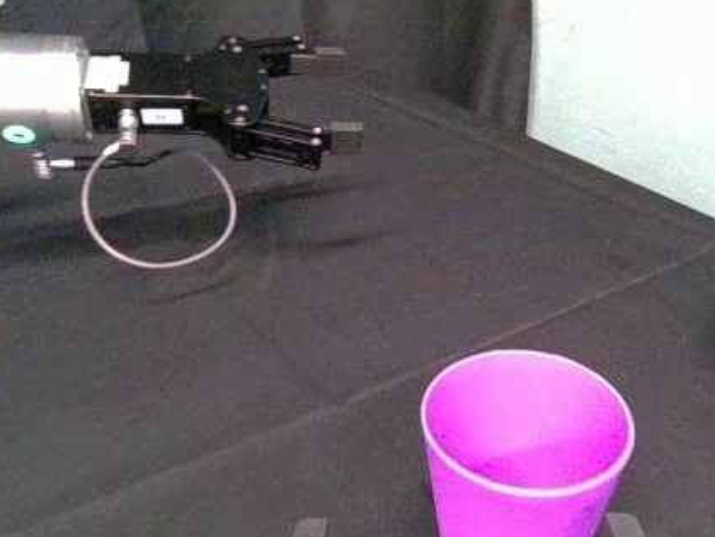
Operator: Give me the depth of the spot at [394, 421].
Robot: ~31.5 cm
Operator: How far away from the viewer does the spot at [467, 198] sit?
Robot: ~53.9 cm
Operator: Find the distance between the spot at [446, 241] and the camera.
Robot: ~47.5 cm
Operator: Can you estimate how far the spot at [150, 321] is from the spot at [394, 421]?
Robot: ~16.6 cm
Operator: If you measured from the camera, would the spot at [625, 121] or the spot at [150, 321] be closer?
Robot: the spot at [150, 321]
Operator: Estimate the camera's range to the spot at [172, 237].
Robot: ~48.7 cm
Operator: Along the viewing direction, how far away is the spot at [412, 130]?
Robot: ~68.4 cm
